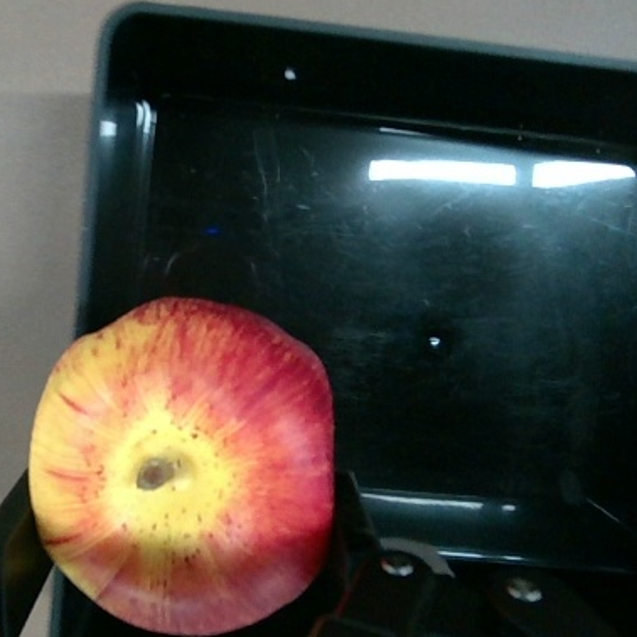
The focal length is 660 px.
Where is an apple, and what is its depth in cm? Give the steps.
Pixel: (181, 444)
Endpoints: (181, 299), (181, 634)
Apparent size = 634 − 299 = 335 px
Actual size ≈ 6.6 cm
Depth = focal length × actual size / apparent size = 660 × 6.6 / 335 = 13.0 cm
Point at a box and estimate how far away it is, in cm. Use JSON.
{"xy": [506, 238], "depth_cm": 32.1}
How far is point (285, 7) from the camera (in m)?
0.31
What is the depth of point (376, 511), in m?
0.33
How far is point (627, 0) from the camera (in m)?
0.32
